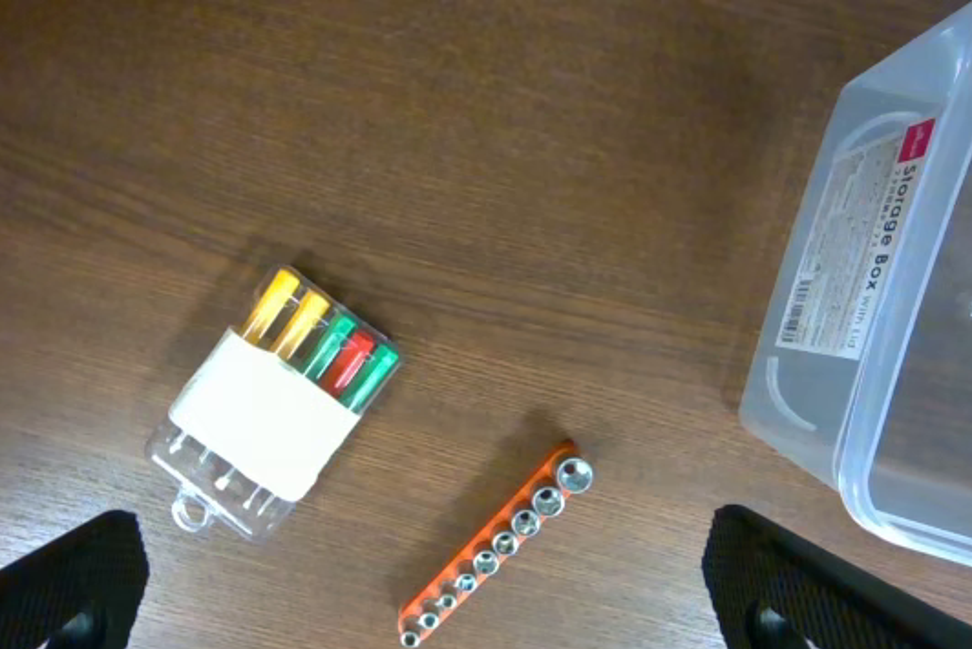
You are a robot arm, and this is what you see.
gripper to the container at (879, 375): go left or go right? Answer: In the photo, the container at (879, 375) is found to the right of the gripper.
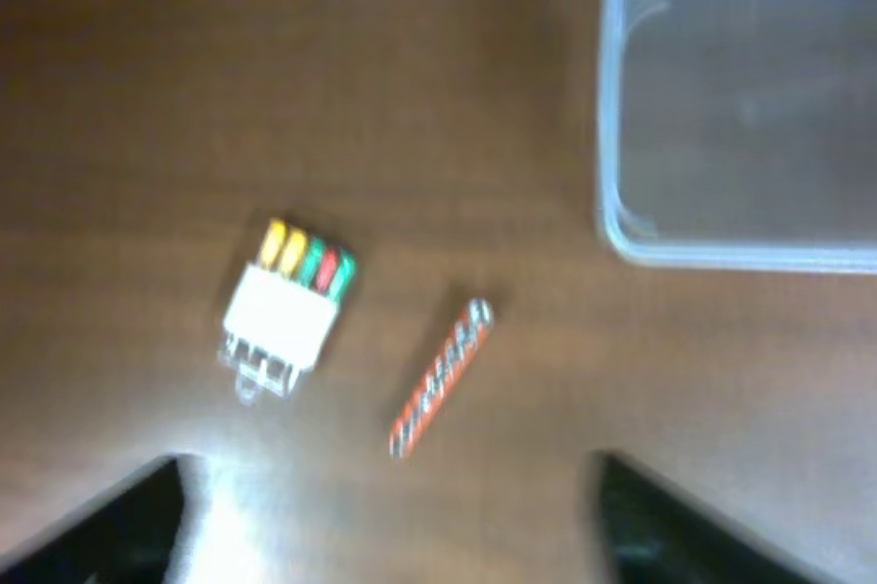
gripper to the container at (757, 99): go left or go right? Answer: In the photo, the container at (757, 99) is found to the right of the gripper.
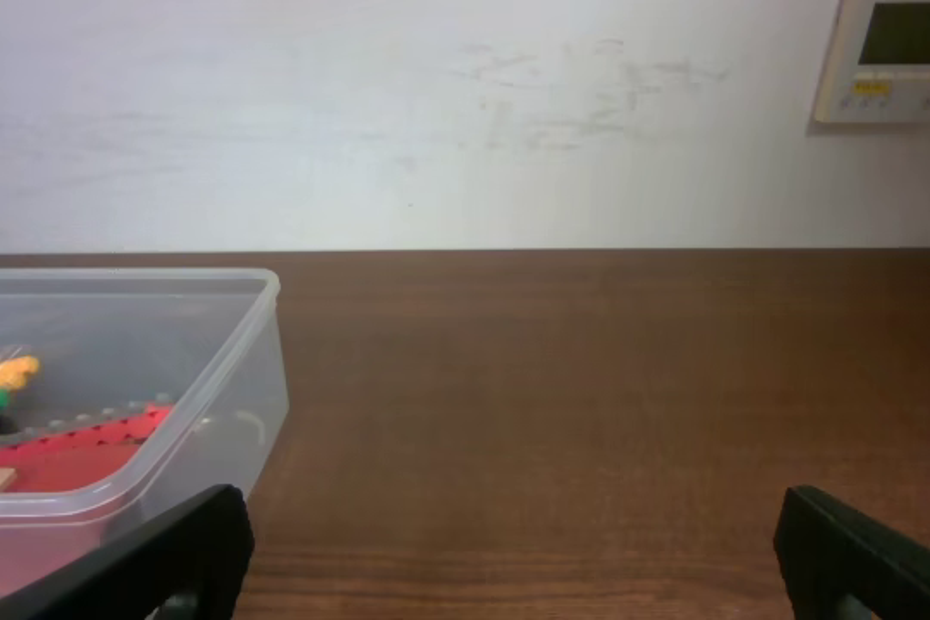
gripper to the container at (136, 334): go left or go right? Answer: In the photo, the container at (136, 334) is found to the left of the gripper.
